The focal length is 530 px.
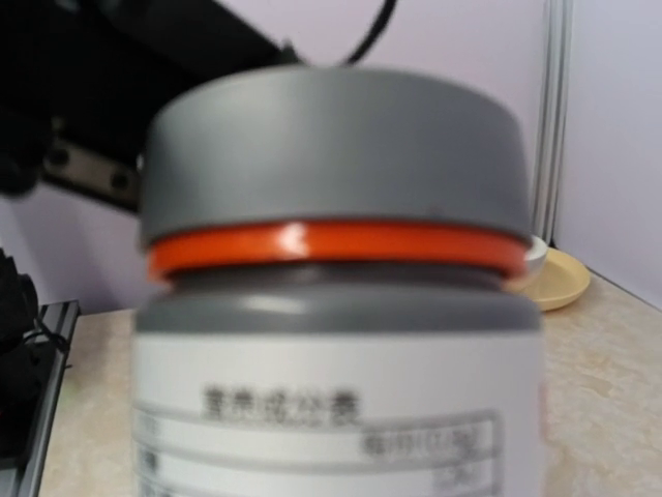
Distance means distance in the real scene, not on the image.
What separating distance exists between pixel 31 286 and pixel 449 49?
2.011 ft

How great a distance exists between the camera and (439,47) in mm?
712

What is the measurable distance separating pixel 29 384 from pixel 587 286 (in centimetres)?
64.1

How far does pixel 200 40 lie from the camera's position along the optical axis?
128 mm

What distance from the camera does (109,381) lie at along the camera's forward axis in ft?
1.67

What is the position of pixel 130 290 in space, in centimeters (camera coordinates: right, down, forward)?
(-26.7, 5.7, 69.8)

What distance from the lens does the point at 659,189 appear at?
62.8cm

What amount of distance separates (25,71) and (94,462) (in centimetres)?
38.1

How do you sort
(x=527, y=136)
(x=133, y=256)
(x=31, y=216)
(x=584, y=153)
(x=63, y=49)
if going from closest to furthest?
(x=63, y=49)
(x=31, y=216)
(x=133, y=256)
(x=584, y=153)
(x=527, y=136)

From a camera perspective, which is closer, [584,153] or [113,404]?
[113,404]

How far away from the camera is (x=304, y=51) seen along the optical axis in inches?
25.83

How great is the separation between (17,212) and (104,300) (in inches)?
6.56

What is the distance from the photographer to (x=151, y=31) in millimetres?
120

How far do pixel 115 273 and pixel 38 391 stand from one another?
0.24 metres

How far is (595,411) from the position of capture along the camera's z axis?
44.2cm

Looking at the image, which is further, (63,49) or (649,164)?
(649,164)

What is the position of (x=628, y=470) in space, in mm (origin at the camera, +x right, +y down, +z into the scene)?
(243, 178, 370)

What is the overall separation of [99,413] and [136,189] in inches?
15.19

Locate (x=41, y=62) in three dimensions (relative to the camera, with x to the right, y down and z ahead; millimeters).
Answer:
(-68, -44, 113)

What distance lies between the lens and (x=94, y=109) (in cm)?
12.5

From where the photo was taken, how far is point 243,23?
5.27 inches

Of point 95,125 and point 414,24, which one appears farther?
point 414,24

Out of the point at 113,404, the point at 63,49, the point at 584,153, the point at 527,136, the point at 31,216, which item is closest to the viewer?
the point at 63,49
